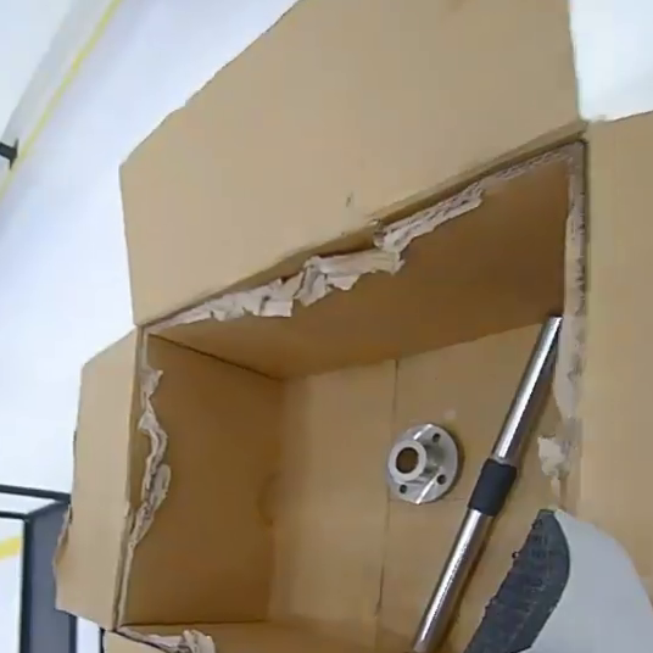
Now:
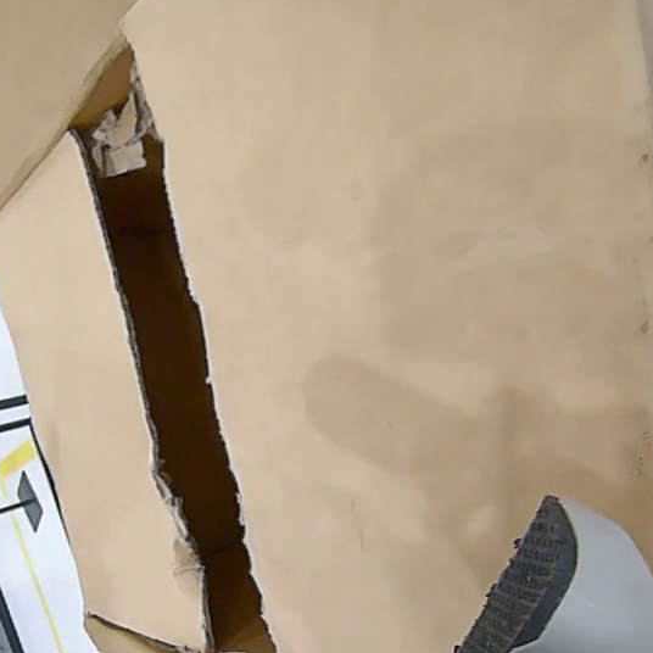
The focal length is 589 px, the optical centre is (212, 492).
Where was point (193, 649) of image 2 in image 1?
[194, 651]
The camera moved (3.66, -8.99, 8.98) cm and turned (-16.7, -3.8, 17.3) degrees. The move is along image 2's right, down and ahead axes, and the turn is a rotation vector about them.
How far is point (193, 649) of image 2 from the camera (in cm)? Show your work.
In image 1: (194, 651)
Lens distortion: small
Without the rotation = (194, 651) rotated by (16.7, 3.8, -17.3) degrees = (254, 471)
Shift in y = 471 - 649 = -178 px
Pixels from centre = 471 - 492 = -21 px
Depth = (focal length * move down - pixels from centre * move ahead) / shift = (589 * (-8.99) - (-21) * 8.98) / (-178) = (-5295.11 - (-188.58)) / (-178) = -5106.53 / (-178) = 28.7 cm
